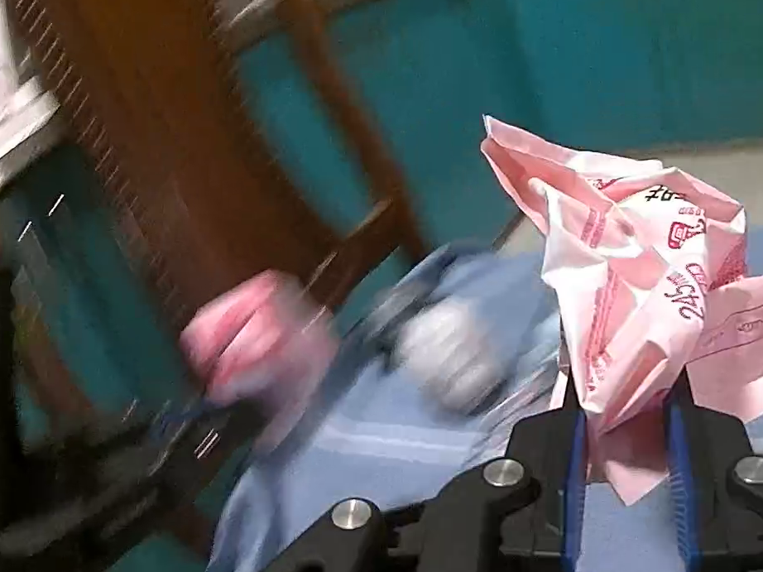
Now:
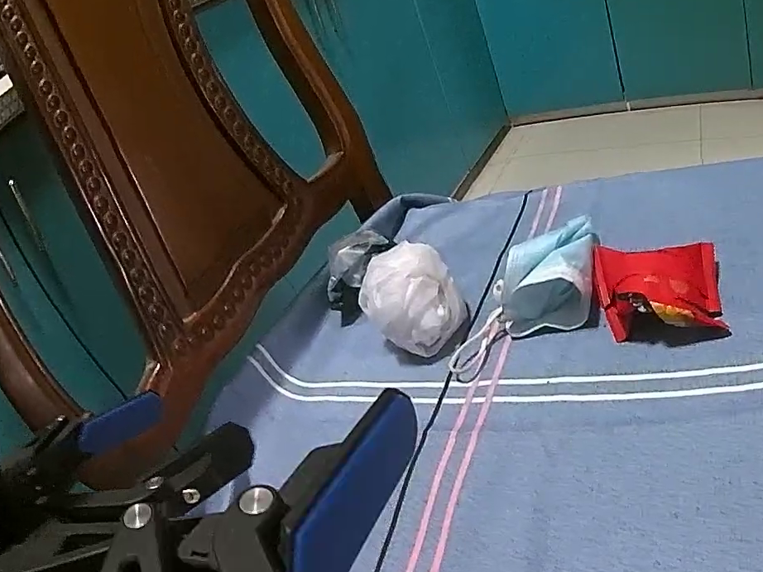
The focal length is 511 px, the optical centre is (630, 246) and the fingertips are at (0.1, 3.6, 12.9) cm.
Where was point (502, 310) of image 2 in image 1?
[541, 373]
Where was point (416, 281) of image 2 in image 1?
[455, 343]
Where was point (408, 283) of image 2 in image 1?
[447, 345]
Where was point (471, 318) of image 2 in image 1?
[508, 377]
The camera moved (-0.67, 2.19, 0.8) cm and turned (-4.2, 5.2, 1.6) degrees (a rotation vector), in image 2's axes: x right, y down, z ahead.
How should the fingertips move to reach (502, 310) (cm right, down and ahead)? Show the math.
Same point in image 1: (541, 373)
Lens distortion: too large to triangulate
Depth ≈ 32.1 cm
Right of the camera ≈ -8.3 cm
Down from the camera ≈ 4.1 cm
From the fingertips = (right, down, depth) − fingertips = (-8.3, 4.1, 32.1) − (0.1, 3.6, 12.9) = (-8.4, 0.5, 19.2) cm
Between the fingers? no
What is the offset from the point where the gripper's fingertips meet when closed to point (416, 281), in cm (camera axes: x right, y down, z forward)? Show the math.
Same point in image 1: (455, 343)
Lens distortion: too large to triangulate
Depth ≈ 31.0 cm
Right of the camera ≈ -13.9 cm
Down from the camera ≈ 2.2 cm
From the fingertips = (right, down, depth) − fingertips = (-13.9, 2.2, 31.0) − (0.1, 3.6, 12.9) = (-14.0, -1.4, 18.1) cm
Between the fingers? no
